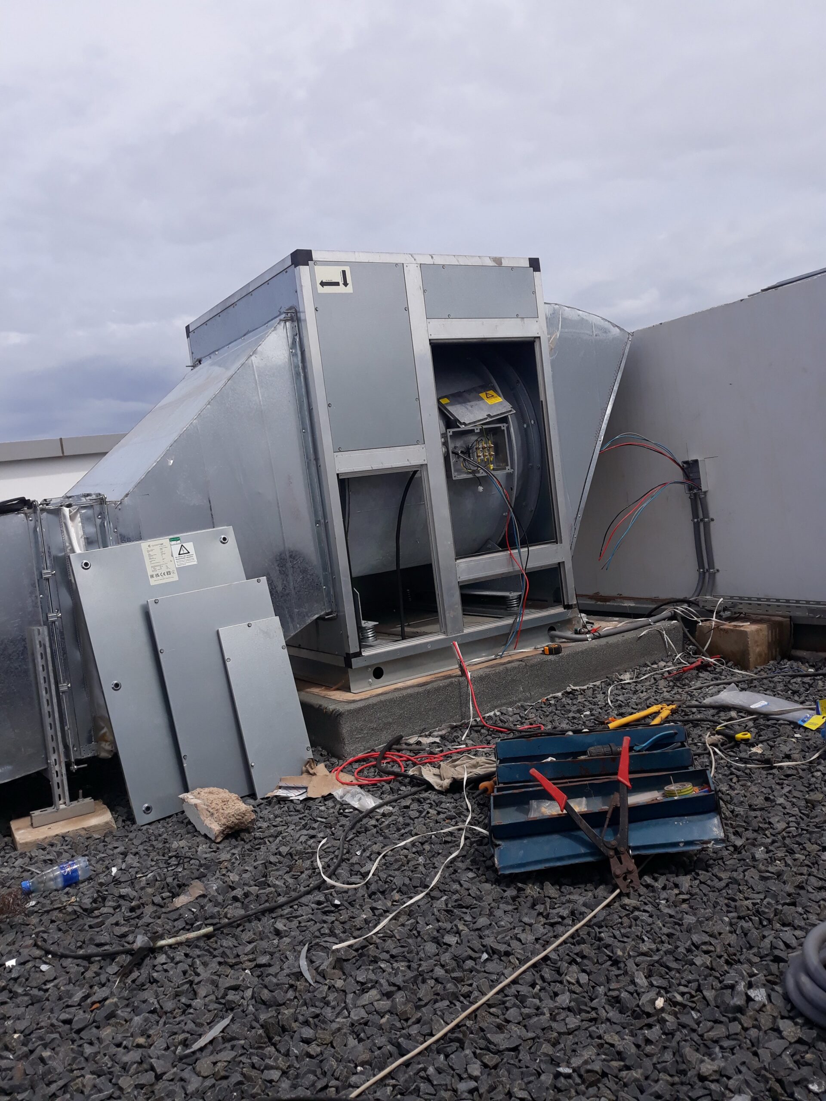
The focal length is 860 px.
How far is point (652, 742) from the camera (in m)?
2.37
